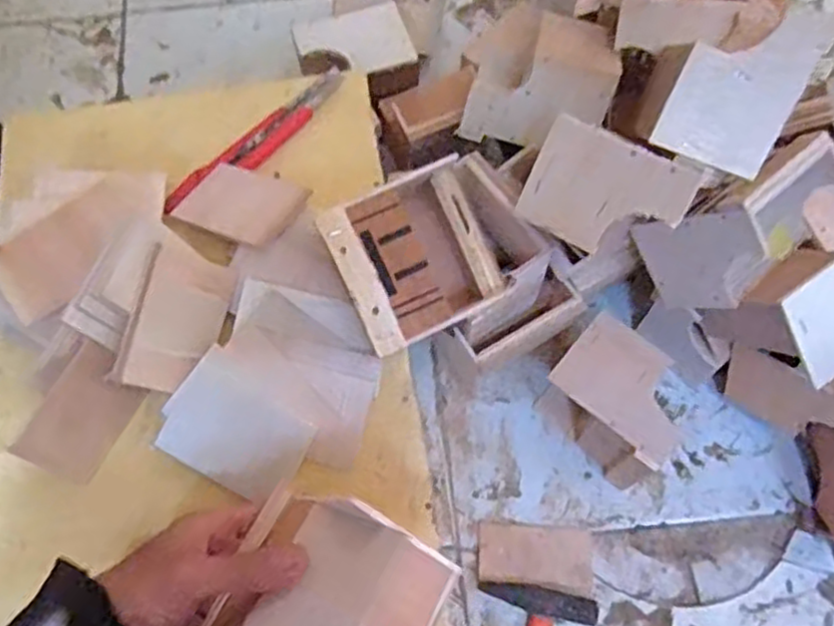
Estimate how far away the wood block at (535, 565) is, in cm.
57.9
